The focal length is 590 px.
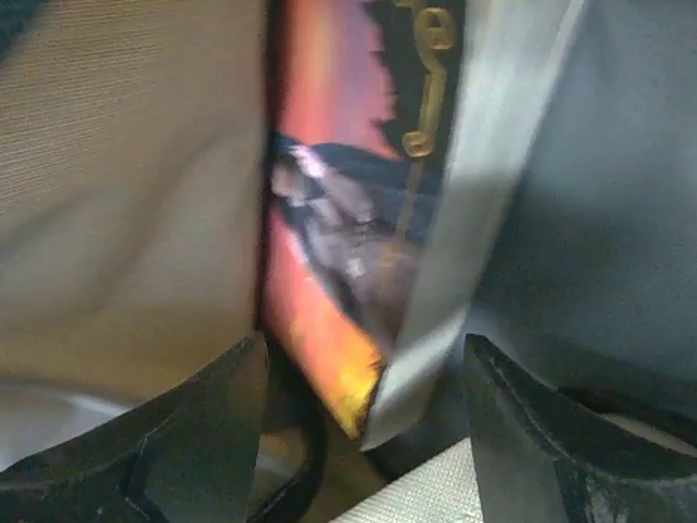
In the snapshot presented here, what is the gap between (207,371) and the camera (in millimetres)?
119

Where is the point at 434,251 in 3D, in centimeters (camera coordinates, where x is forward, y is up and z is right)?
(15.0, 0.3, 2.2)

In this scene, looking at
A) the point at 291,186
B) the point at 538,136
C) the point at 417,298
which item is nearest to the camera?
the point at 538,136

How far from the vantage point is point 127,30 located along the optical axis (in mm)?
132

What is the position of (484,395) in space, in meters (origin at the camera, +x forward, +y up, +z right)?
(0.113, -0.026, 0.027)

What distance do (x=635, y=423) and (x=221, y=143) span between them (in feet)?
0.43

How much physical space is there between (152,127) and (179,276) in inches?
2.06

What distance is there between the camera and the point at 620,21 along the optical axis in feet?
0.38

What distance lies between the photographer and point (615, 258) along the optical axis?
0.13 m

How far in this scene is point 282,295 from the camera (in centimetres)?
20.7

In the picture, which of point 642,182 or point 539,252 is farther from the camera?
point 539,252

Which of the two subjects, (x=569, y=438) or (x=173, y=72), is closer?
(x=569, y=438)

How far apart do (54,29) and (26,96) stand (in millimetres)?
15

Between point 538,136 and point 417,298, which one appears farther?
point 417,298

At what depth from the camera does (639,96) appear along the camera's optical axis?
4.59 inches

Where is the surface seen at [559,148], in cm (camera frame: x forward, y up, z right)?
(13.5, 2.7, 5.0)

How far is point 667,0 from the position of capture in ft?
0.35

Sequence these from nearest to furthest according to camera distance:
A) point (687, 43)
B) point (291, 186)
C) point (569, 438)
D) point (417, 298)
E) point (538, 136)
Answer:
point (569, 438), point (687, 43), point (538, 136), point (417, 298), point (291, 186)

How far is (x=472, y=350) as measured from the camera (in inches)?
5.10

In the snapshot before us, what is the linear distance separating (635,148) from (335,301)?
9.7cm

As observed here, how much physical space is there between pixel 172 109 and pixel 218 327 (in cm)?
8.2

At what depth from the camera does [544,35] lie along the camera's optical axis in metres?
0.12

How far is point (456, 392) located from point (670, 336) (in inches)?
3.14
